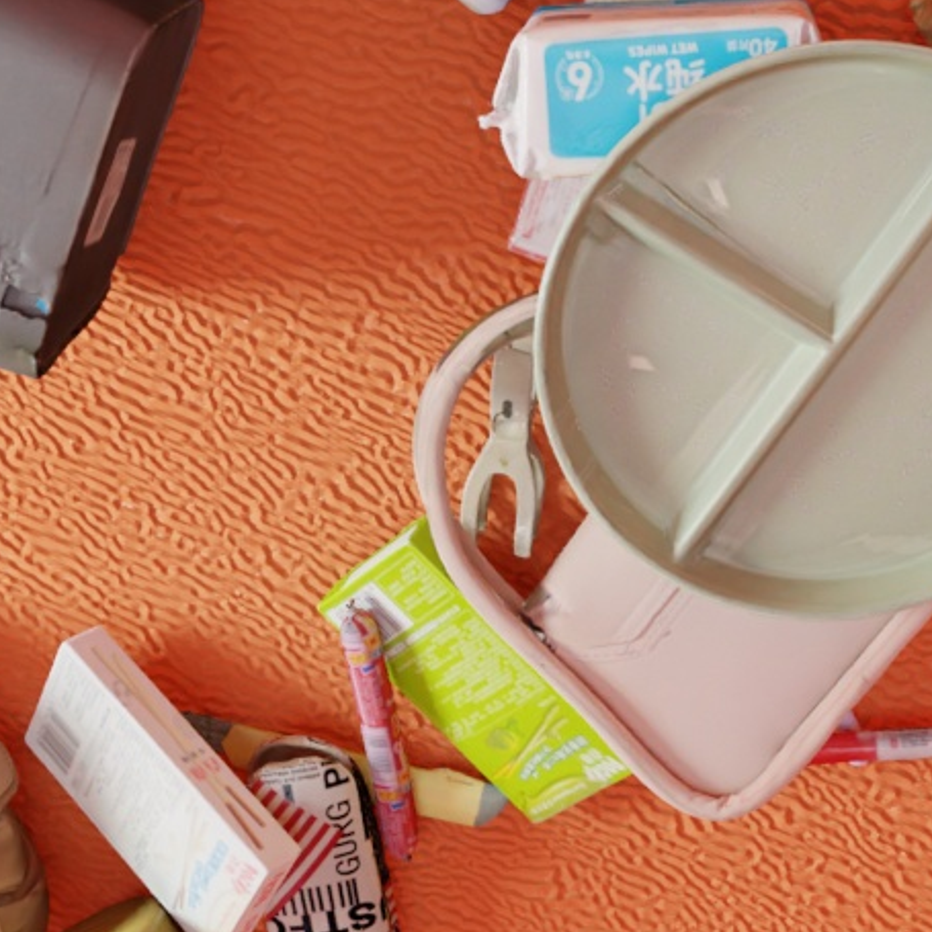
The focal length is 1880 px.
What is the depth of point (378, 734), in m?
0.907
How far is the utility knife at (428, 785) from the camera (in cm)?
95.6
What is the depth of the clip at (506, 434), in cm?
87.1
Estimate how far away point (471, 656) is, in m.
0.887
